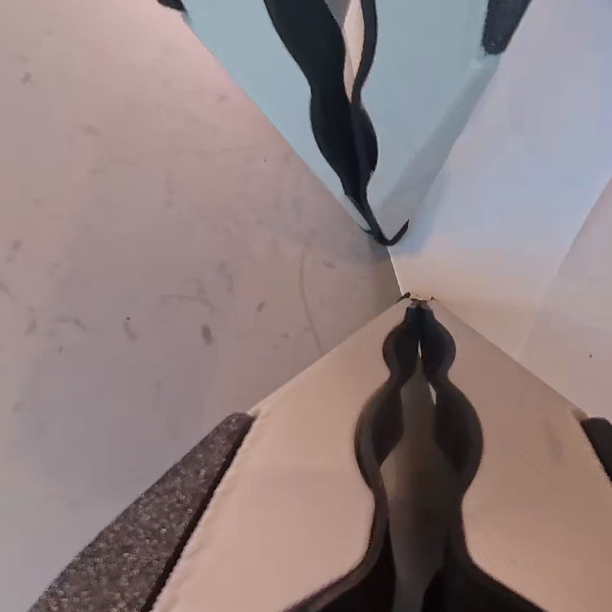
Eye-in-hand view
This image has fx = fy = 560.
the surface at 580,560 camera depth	6.3 cm
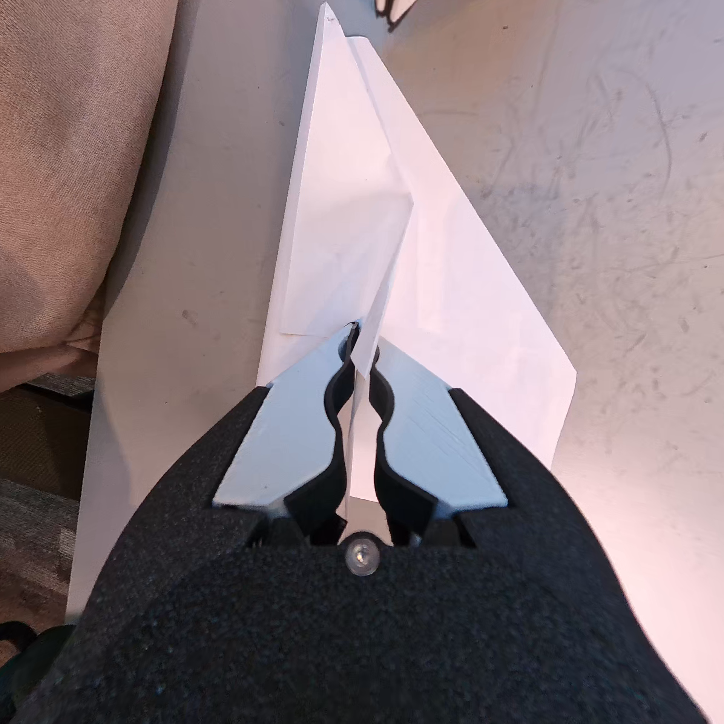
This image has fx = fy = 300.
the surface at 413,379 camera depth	10.1 cm
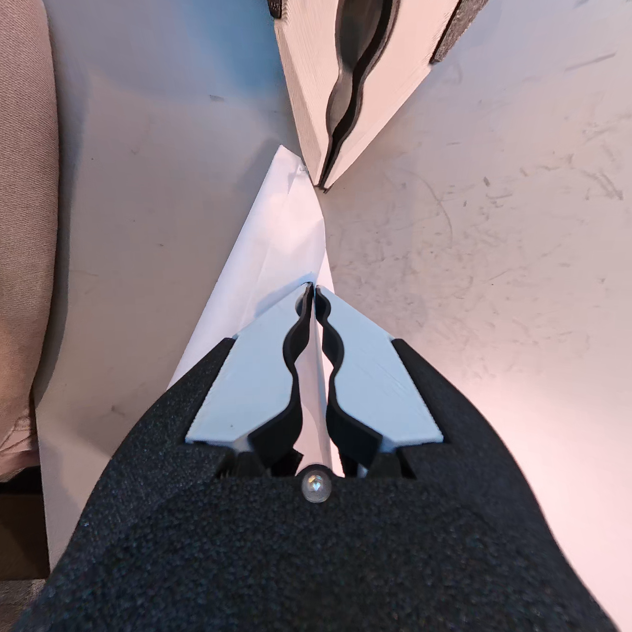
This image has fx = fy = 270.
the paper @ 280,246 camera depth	15.2 cm
